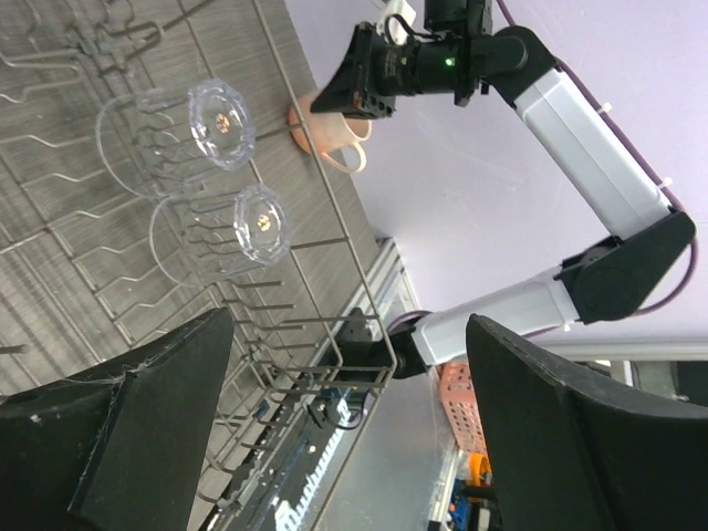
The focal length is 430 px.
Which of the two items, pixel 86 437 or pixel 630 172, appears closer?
pixel 86 437

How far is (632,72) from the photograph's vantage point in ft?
1.917

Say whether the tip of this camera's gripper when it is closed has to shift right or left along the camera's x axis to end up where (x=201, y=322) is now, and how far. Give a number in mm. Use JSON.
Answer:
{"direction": "left", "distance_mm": 42}

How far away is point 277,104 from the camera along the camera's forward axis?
59.8cm

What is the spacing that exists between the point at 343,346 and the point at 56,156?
0.422m

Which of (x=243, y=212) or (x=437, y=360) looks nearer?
(x=243, y=212)

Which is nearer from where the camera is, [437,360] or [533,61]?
[533,61]

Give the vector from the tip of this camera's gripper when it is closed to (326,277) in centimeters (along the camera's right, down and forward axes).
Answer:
(-4.0, -0.2, 51.1)

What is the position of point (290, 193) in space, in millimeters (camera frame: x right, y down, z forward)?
(-90, -103, 603)

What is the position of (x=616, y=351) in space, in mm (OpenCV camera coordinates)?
(486, 156, 796)

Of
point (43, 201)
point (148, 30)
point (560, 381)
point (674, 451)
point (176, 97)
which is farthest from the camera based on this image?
point (148, 30)

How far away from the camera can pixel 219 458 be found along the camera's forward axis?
1.450 feet

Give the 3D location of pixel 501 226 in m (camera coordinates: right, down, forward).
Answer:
(0.266, -0.074, 0.783)

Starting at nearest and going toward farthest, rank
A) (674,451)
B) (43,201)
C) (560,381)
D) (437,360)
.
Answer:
1. (674,451)
2. (560,381)
3. (43,201)
4. (437,360)

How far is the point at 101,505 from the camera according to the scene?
75mm

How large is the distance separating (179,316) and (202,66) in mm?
283

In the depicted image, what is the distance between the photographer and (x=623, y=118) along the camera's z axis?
62.3cm

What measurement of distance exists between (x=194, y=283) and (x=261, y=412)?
168mm

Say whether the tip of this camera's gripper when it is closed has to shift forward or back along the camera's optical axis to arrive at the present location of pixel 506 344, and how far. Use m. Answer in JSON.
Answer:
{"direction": "back", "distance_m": 0.038}

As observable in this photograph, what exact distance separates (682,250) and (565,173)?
12.7 cm

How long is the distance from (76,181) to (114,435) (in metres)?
0.347

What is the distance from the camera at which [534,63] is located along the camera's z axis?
418 mm

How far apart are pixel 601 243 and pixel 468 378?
0.600 m

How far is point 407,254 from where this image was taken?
89.2 centimetres

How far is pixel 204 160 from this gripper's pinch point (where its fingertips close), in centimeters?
21.4

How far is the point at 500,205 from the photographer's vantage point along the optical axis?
2.497ft

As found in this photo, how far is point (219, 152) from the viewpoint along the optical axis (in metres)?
0.313
